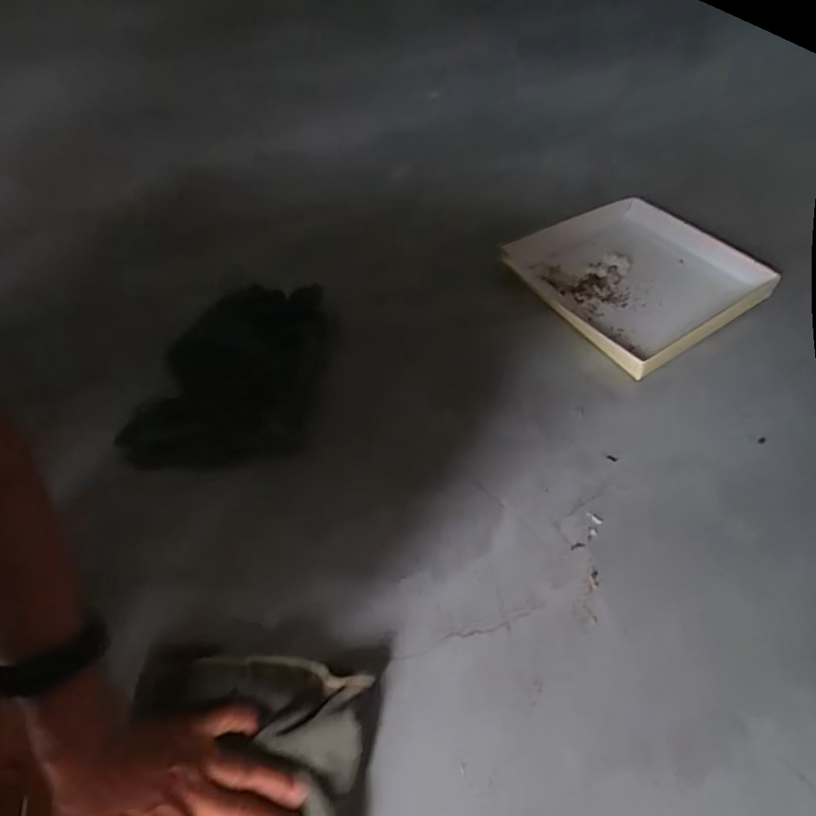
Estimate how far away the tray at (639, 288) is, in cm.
72.2
